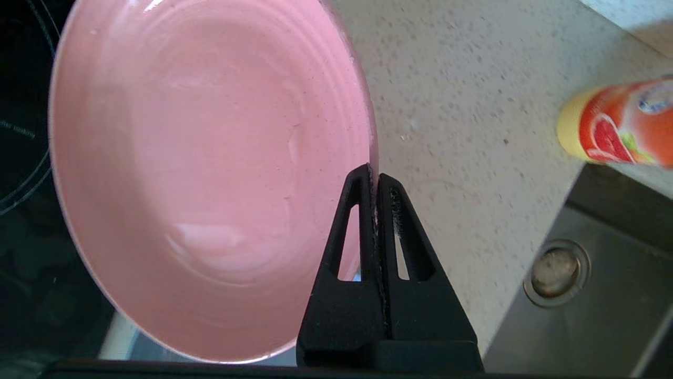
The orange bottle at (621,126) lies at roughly 21.4 cm from the camera.
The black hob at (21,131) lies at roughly 20.7 cm from the camera.
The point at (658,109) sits 19.5 cm from the camera.
